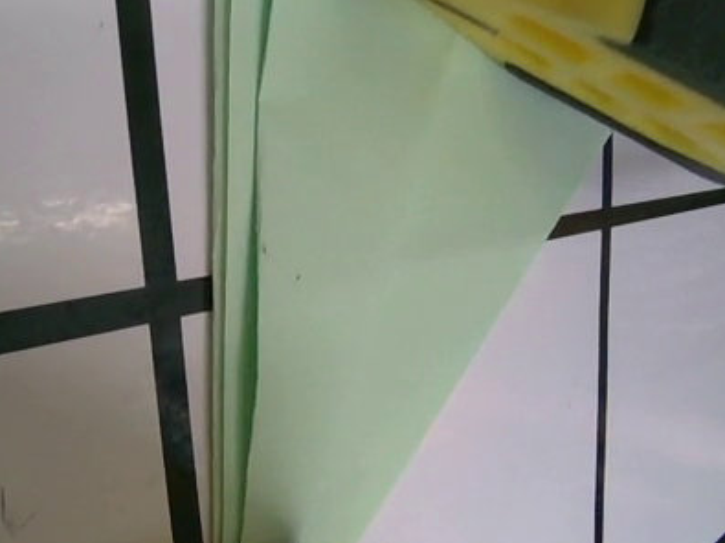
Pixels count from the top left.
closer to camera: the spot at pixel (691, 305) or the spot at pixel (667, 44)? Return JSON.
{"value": "spot at pixel (667, 44)"}
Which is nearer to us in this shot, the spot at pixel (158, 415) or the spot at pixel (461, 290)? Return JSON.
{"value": "spot at pixel (158, 415)"}
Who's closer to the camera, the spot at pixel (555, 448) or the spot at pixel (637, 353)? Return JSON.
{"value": "spot at pixel (555, 448)"}
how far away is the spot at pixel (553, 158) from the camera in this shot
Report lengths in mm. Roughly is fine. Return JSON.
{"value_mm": 130}
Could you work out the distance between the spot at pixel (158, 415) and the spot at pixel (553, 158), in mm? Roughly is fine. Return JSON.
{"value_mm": 84}
